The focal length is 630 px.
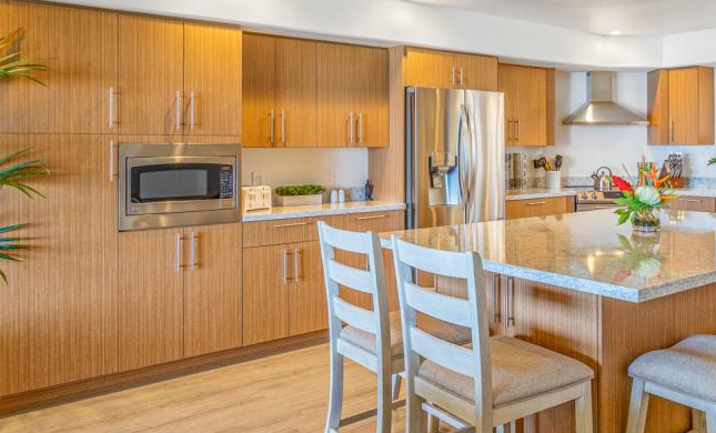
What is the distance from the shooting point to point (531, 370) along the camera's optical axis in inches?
76.9

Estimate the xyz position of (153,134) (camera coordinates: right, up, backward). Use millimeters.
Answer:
(-1117, 471, -3729)

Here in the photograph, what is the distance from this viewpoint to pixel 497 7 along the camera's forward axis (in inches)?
179

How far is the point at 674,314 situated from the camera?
2.29 metres

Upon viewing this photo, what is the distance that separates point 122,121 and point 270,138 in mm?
1023

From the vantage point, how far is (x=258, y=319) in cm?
409

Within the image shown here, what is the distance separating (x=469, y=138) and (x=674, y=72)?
2567mm

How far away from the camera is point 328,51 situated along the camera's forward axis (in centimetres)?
454

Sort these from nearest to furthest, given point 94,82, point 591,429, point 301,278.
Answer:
point 591,429, point 94,82, point 301,278

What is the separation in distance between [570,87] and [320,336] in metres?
3.66

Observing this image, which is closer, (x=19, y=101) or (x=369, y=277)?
(x=369, y=277)

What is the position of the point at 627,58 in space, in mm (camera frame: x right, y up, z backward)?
(2610, 1528, -5660)

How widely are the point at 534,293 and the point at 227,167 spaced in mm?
2216

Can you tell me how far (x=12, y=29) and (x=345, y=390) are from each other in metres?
2.48

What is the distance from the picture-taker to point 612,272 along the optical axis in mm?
1891

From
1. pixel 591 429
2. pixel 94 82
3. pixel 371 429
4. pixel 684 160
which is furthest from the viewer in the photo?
pixel 684 160

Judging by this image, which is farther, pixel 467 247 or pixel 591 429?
pixel 467 247

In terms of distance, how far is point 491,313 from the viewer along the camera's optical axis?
2551 millimetres

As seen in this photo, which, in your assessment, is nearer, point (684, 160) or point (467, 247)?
point (467, 247)

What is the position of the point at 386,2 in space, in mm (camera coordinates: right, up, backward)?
(213, 1512, -4353)

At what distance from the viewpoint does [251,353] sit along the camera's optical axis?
4.15 meters

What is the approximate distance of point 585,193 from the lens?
5.66 meters

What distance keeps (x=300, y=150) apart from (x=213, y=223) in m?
1.08
